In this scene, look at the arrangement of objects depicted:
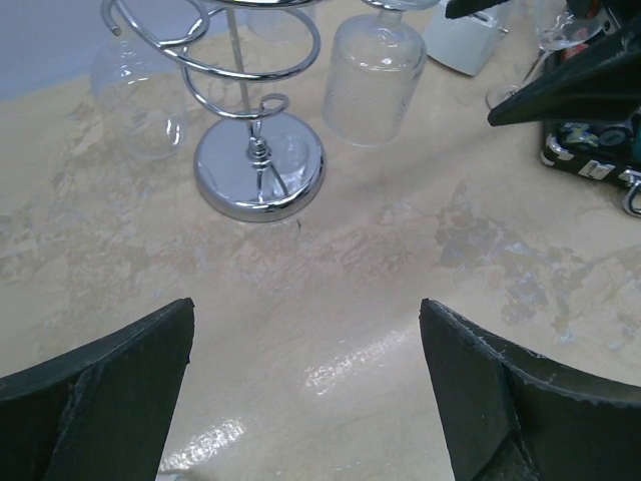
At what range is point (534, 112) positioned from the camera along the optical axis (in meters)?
0.236

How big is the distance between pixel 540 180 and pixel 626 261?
12.8 cm

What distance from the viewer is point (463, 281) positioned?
0.406 meters

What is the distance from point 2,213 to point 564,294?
1.947 ft

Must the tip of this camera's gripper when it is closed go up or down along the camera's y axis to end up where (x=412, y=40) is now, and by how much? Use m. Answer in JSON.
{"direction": "up", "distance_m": 0.166}

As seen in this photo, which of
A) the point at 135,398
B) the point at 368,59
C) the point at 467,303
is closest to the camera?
the point at 135,398

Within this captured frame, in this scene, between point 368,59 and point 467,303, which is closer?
point 368,59

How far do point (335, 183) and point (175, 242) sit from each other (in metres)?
0.184

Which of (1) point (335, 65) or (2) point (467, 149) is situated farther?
(2) point (467, 149)

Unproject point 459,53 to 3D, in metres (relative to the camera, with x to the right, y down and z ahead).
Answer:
(0.177, -0.255, 0.520)

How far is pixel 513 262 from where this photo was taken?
41.9 cm

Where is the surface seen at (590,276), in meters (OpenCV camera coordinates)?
(0.285, 0.035, 0.418)

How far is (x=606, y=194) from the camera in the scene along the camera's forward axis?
467mm

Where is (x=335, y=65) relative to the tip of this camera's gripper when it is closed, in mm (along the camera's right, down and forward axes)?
(14, -152, 131)

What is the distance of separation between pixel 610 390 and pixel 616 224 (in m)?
0.482

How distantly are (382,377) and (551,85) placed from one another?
0.265m

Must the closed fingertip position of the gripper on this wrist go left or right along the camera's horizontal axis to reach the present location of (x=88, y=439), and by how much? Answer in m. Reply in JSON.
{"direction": "left", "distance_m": 0.041}

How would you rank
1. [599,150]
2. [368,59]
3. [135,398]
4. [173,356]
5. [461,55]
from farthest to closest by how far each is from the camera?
[461,55], [599,150], [368,59], [173,356], [135,398]

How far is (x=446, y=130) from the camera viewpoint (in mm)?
494

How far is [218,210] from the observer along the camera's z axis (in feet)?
1.378

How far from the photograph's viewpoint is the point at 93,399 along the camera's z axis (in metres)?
0.082

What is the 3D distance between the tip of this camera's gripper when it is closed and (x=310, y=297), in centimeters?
24.0

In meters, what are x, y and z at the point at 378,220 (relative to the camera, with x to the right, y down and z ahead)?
(0.056, -0.025, 0.430)

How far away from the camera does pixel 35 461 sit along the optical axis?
66 millimetres

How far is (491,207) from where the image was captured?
44.8cm

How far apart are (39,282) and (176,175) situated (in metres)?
0.170

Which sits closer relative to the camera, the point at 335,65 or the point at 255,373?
the point at 335,65
